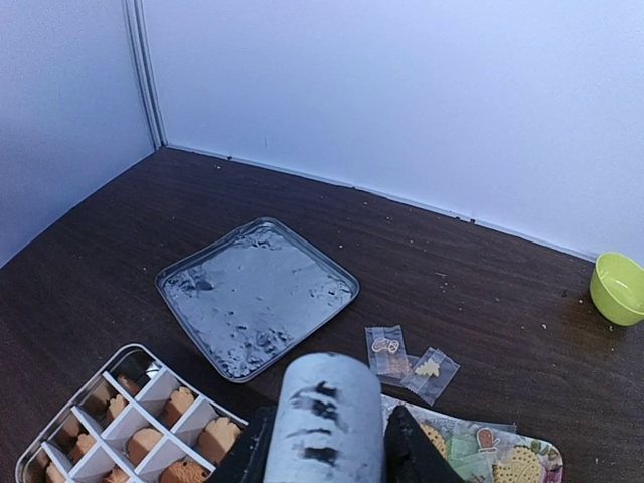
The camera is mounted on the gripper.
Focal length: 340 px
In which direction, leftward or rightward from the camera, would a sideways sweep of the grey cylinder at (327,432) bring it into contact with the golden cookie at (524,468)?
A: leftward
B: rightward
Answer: B
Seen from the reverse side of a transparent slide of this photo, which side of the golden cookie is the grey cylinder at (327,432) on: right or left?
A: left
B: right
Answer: B
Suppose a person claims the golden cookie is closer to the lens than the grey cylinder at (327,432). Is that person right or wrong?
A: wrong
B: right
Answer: A
